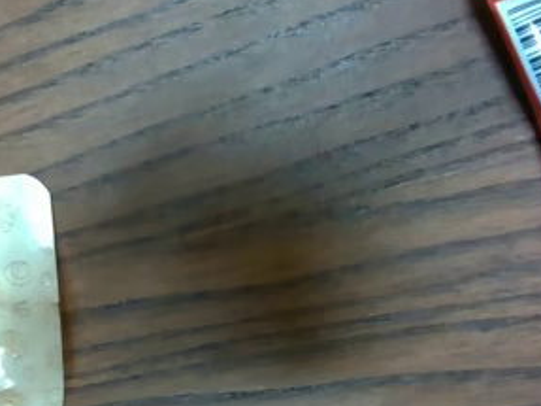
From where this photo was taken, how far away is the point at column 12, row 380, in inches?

4.9 in from the camera.

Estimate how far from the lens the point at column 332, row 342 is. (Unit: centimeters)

About 12.8 cm from the camera.

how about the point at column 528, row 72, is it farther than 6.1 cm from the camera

Yes

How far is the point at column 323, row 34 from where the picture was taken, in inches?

It's 5.0 in away.

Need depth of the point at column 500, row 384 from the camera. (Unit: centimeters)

13.0 cm, roughly.

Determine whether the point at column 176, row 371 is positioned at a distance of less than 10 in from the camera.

Yes

